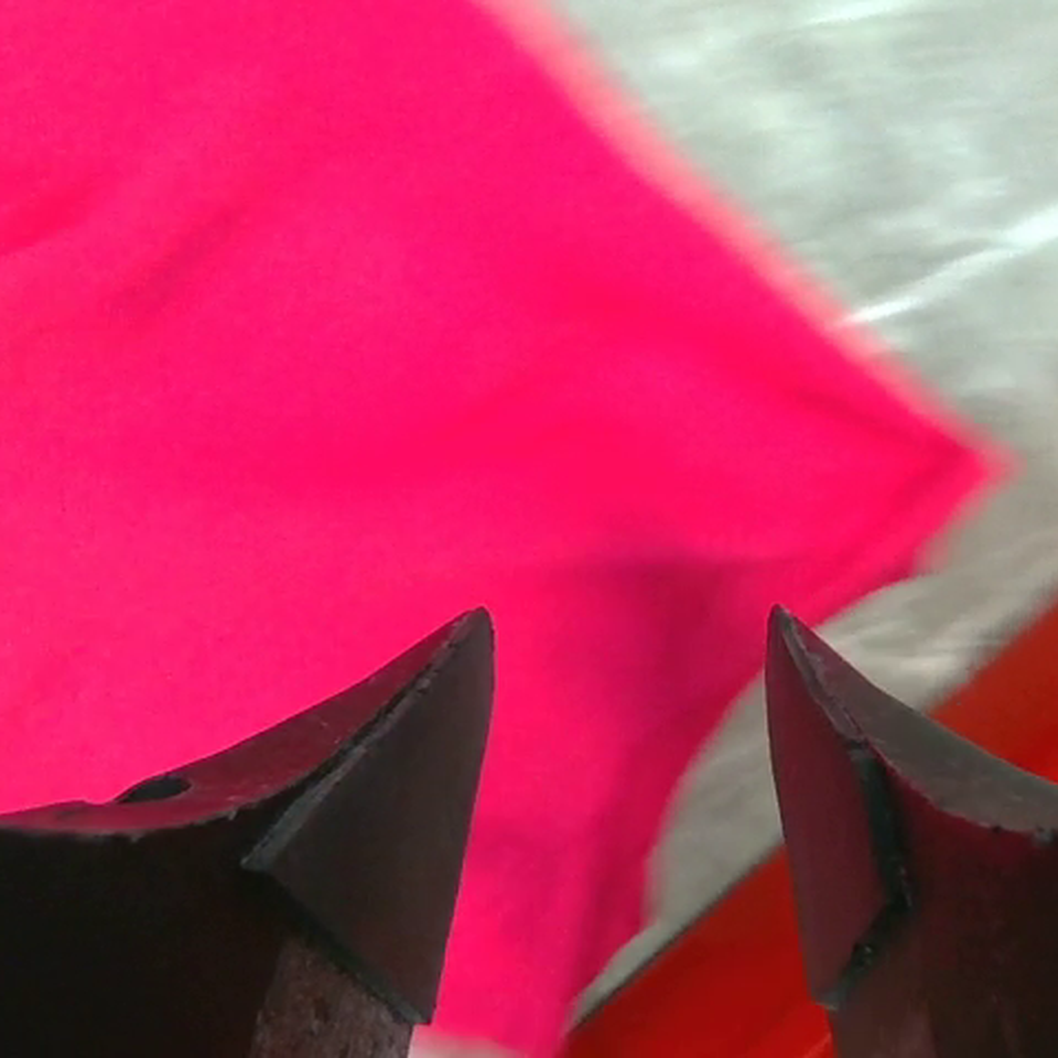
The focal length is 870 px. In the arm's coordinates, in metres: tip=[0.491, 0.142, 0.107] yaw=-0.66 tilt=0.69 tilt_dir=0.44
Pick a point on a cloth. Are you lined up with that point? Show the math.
Cloth: pixel (333, 347)
Where the gripper would land, going straight down: (527, 515)
Gap right in the image ≈ -0.044 m
Gap up in the image ≈ 0.045 m
Image right, in the arm's axes = (cos(yaw), sin(yaw)) = (cos(-0.66), sin(-0.66)) = (0.790, -0.613)
Image up, in the arm's axes = (-sin(yaw), cos(yaw)) = (0.613, 0.790)
Move = gap right × image right + gap up × image up = -0.044 × (0.790, -0.613) + 0.045 × (0.613, 0.790) = (-0.007, 0.063) m
Target = tip + move = (0.491, 0.142) + (-0.007, 0.063) = (0.484, 0.205) m
Distance to move = √((-0.007)² + 0.063²) = 0.063 m
Lined up (within 0.02 m)? 0.063 ≥ 0.02, so no
